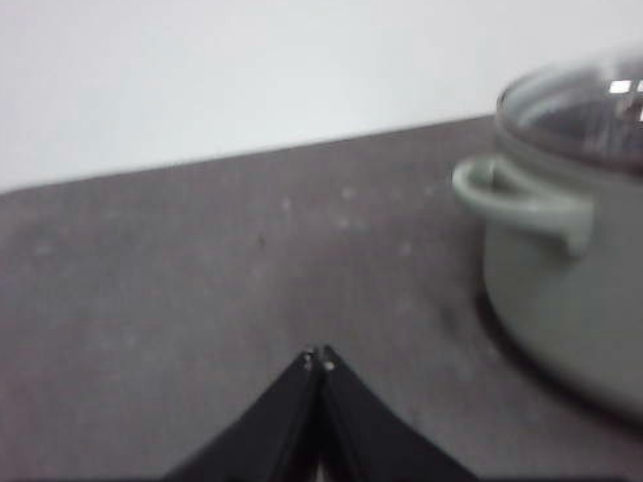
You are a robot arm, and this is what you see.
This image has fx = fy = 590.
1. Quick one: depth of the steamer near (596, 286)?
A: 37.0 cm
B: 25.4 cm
B
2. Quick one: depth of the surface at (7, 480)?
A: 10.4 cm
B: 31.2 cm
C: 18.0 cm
B
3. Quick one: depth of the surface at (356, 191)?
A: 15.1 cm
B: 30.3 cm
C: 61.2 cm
C
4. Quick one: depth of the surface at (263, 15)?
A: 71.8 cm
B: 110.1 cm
A
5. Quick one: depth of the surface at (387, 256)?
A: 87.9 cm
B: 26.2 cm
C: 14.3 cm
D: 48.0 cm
D
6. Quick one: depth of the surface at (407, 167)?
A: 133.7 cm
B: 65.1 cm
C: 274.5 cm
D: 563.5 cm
B
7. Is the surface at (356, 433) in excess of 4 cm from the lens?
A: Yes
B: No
A
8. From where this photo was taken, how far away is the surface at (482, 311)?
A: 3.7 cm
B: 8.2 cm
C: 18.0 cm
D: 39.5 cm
D
